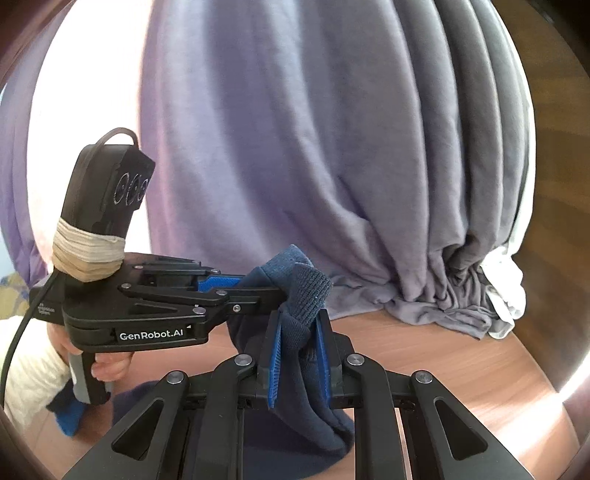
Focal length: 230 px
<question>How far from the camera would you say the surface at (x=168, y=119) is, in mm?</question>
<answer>About 251 mm.</answer>
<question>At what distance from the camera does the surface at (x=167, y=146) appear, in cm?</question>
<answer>About 27.4 cm.</answer>
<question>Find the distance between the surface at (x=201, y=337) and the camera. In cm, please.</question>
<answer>About 9.5 cm.</answer>
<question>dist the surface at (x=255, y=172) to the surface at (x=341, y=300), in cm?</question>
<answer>About 30.1 cm.</answer>
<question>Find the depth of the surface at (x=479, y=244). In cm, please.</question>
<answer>About 26.6 cm.</answer>
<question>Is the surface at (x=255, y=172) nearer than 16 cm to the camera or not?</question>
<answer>No.</answer>
